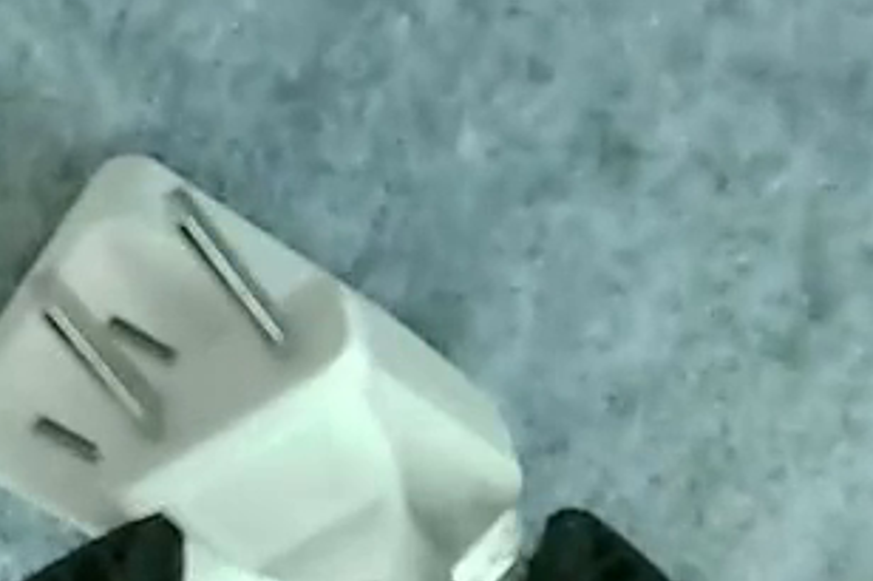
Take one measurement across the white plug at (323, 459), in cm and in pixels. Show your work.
Real size ~ 5.8 cm
Edges: (18, 290), (511, 564)
Size in pixels = sqrt((511 - 18)**2 + (564 - 290)**2) = 564 px
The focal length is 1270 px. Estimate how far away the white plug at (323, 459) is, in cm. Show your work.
Depth = focal length * real size / size in pixels = 1270 * 5.8 / 564 = 13.1 cm
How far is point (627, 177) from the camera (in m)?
0.131
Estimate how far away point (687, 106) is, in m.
0.129
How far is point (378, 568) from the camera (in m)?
0.126
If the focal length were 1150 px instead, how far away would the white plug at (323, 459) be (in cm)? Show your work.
Depth = focal length * real size / size in pixels = 1150 * 5.8 / 564 = 11.8 cm
